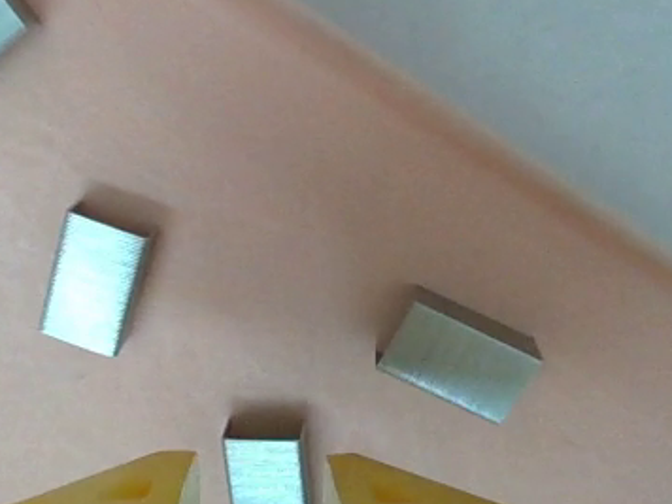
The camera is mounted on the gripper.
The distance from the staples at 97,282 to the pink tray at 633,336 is 7.8 cm.
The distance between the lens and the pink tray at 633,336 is 11.2 cm.
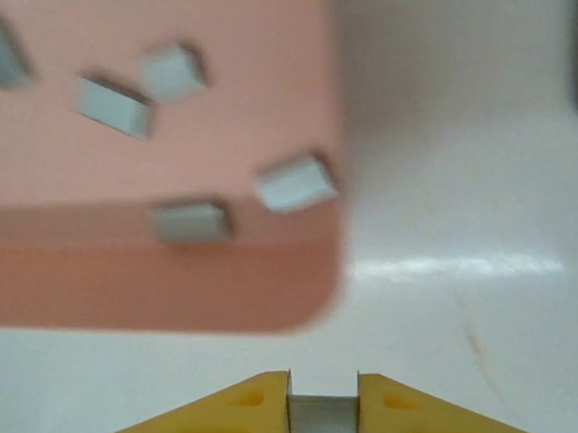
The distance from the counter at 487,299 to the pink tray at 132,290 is 11.4 cm.
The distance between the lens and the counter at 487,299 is 15.8 cm.
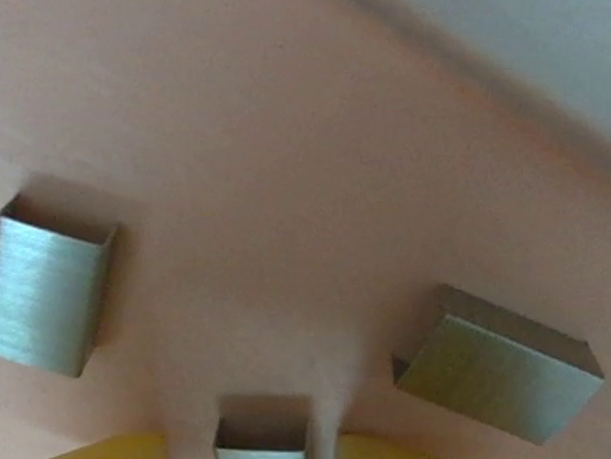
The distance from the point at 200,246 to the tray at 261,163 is 1.3 cm.
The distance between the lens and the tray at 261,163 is 7.0 cm.
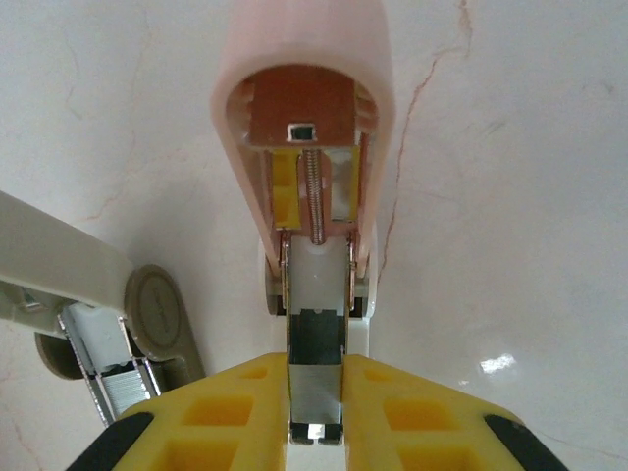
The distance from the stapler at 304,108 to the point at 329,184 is 2.7 cm.
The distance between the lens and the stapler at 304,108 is 4.5 cm.
